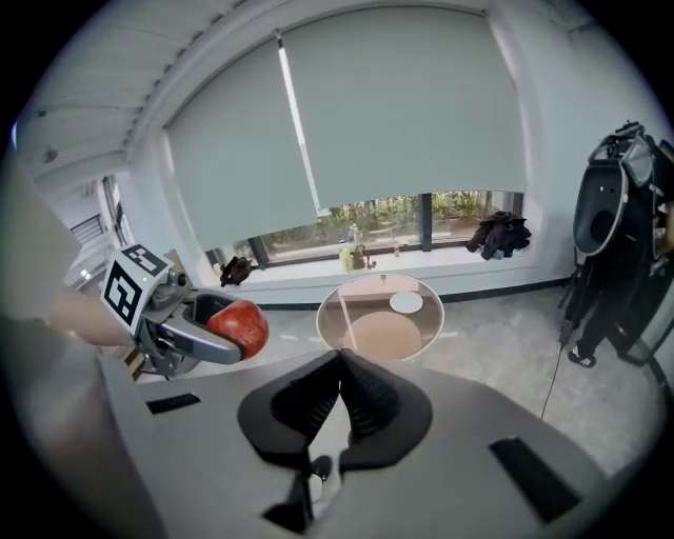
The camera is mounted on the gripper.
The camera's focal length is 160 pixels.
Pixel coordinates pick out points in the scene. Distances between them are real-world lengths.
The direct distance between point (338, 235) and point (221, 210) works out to 5ft.
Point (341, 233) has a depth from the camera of 5ft.
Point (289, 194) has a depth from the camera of 4ft.
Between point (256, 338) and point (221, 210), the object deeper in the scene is point (221, 210).
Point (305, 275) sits 5ft from the camera.
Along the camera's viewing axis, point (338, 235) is 5ft out.
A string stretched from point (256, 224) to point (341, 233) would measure 3ft.
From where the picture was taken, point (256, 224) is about 5ft away.
